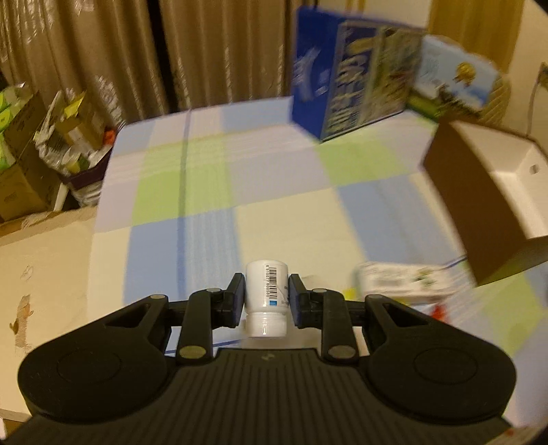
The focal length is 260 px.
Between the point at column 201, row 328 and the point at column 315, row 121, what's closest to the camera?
the point at column 201, row 328
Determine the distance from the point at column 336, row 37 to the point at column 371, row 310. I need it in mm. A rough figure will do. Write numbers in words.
three hundred forty-four millimetres
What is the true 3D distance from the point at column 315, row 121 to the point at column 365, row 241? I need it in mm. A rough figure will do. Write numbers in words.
two hundred twenty-five millimetres
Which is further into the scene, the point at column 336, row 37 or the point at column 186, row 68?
the point at column 186, row 68
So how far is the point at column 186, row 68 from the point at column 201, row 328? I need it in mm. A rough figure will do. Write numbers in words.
one thousand four hundred six millimetres
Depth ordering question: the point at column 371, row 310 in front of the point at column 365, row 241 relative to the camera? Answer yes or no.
yes
